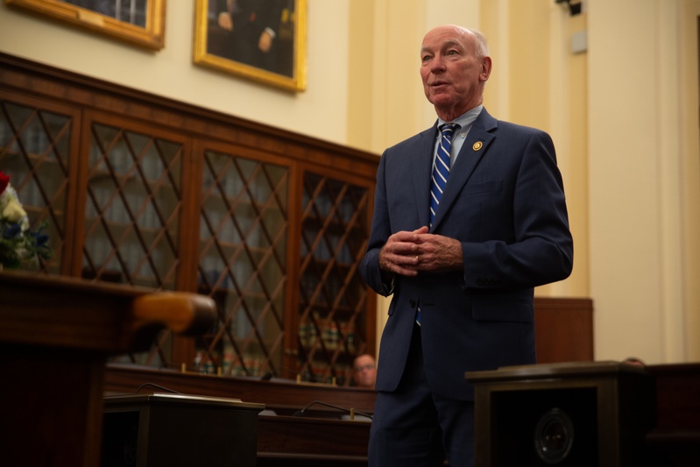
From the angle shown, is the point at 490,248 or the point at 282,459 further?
the point at 282,459

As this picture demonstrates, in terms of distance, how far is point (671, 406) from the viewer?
1.85 metres

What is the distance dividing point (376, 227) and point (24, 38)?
14.9 feet

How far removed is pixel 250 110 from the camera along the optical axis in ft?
24.8

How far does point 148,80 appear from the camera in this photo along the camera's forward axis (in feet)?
22.8

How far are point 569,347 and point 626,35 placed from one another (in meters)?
2.52

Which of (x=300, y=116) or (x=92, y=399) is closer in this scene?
(x=92, y=399)

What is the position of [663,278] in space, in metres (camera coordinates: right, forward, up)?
(2.37, 7.26, -0.34)

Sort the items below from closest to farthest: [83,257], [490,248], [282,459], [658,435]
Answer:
[658,435]
[490,248]
[282,459]
[83,257]

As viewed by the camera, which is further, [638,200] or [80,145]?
[638,200]

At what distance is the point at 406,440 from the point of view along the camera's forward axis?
2.14m

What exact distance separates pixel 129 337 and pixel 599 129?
6780 mm

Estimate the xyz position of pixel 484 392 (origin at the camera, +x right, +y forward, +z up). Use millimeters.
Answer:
(282, 2014, -334)

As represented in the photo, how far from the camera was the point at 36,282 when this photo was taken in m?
1.33

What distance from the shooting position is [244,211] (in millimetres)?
7012

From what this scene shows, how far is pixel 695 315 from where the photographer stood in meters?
7.08

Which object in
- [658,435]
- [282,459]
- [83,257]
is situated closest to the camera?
[658,435]

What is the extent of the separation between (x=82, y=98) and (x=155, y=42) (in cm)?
99

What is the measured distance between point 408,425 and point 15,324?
1.06 meters

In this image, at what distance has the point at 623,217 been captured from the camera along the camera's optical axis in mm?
7504

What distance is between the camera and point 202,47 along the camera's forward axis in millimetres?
7277

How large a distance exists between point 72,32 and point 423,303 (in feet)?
16.6

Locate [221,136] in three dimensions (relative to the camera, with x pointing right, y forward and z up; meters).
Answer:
(-0.93, 6.93, 0.70)
